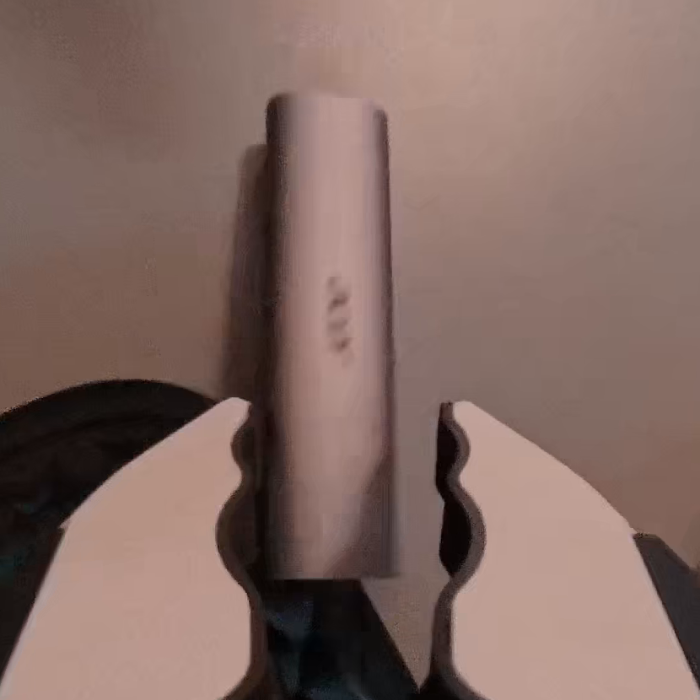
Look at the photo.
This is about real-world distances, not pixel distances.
Between the spot at pixel x=379, y=278 and the spot at pixel x=318, y=331, the distance is 1.9 cm.
As far as I can tell, the spot at pixel x=61, y=249 is 16.5 cm from the camera.
From where the picture was taken, the spot at pixel x=318, y=331 is about 14.7 cm away.
Looking through the camera, the spot at pixel x=379, y=278 is about 15.5 cm away.
The spot at pixel x=6, y=303 and the spot at pixel x=24, y=182 sit about 2.8 cm from each other.
